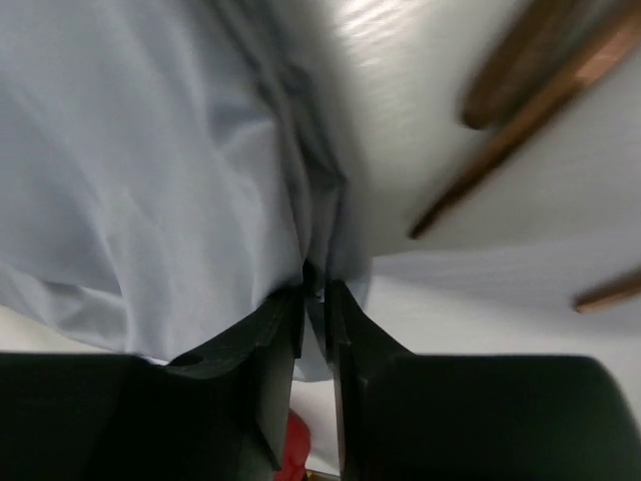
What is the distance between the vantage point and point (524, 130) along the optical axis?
0.101 metres

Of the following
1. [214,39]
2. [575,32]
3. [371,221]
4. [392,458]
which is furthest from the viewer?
[371,221]

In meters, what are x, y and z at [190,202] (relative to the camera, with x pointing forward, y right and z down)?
(0.164, -0.058, -0.014)

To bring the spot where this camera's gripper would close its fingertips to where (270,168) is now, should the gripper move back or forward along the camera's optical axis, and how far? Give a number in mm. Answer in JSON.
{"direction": "back", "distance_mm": 20}

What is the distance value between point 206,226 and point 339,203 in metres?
0.063

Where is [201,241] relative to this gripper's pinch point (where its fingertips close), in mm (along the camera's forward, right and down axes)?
(26, -51, -18)

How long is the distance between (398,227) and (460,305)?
1.61 inches

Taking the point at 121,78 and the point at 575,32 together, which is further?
the point at 121,78

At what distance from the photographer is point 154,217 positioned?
185 mm

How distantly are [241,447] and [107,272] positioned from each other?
21.1 cm

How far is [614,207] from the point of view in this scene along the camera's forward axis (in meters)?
0.106

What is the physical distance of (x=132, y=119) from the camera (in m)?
0.151

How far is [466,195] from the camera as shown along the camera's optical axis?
0.392ft

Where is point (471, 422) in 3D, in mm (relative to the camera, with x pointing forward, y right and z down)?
(30, 11, 14)

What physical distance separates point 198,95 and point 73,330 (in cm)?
23.0

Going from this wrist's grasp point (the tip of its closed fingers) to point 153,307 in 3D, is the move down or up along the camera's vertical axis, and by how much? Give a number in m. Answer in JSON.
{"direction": "down", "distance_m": 0.022}

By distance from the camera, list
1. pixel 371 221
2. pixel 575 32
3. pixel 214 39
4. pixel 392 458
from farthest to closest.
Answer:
pixel 371 221 > pixel 214 39 > pixel 575 32 > pixel 392 458

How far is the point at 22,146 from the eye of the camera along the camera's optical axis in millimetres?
186

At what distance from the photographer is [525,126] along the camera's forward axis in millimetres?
100

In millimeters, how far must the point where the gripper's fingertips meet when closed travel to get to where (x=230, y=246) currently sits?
43

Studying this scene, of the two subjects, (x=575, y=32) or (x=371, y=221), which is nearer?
(x=575, y=32)

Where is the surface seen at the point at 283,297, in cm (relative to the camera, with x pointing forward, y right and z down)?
(12.3, -1.4, 1.9)

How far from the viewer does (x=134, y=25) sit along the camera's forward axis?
4.79 inches

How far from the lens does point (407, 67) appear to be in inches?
4.13

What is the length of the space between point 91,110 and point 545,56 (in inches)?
6.35

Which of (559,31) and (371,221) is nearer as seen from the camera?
(559,31)

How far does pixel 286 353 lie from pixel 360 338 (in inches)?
1.15
